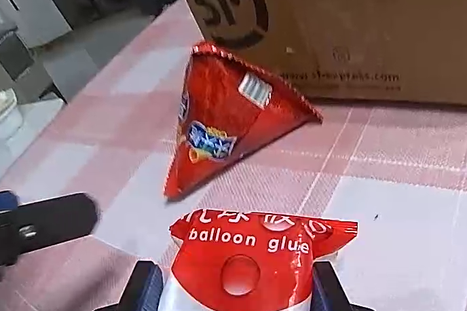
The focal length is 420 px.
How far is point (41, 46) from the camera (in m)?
3.435
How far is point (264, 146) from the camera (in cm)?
27.2
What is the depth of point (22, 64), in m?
1.863
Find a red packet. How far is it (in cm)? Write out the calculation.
Pixel: (237, 108)
Opposite edges: (190, 58), (243, 157)
Size in the image = √((243 - 190)² + (157 - 58)²) = 112 px
Actual size ≈ 6.9 cm
Distance = focal length · actual size / size in the image = 420 · 6.9 / 112 = 25.9 cm
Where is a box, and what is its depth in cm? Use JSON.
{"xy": [425, 13], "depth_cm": 18.2}
